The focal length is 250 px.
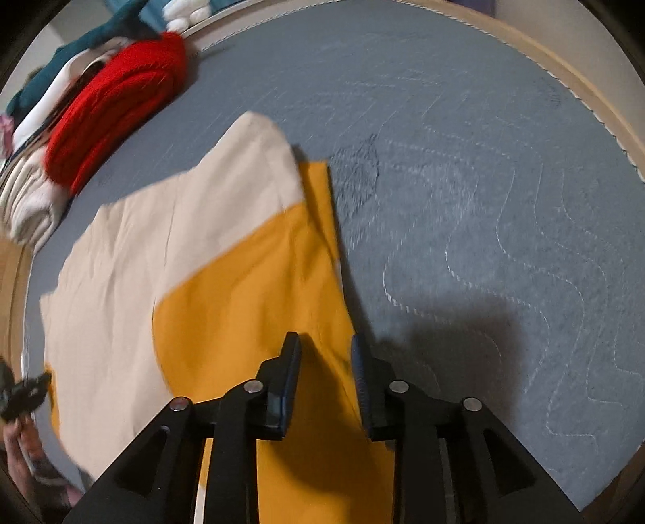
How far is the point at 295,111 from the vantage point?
0.275 m

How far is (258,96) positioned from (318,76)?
0.100 m

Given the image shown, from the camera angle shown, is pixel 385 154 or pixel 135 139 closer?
pixel 385 154

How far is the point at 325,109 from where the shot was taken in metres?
0.263

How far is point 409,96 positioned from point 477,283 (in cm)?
24.3

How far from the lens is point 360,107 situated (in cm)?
25.0

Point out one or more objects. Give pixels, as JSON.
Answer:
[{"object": "cream blanket", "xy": [28, 201]}, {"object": "folded red blanket", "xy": [117, 100]}, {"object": "grey mattress", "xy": [483, 201]}]

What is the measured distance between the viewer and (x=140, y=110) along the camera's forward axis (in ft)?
1.362

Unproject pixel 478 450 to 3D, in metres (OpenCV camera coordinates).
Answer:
(0.044, 0.051, 0.047)

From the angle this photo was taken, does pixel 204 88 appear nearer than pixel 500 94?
No

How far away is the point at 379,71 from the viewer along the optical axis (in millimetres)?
274

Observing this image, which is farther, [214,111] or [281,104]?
[214,111]

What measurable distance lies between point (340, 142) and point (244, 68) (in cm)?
40.9

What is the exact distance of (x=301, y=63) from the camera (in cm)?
33.4

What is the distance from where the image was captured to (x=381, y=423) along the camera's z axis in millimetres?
66

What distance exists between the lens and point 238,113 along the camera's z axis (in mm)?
309

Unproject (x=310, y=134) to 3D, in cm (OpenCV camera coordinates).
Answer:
(-1.5, -15.6, 25.0)

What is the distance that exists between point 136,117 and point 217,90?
0.955ft
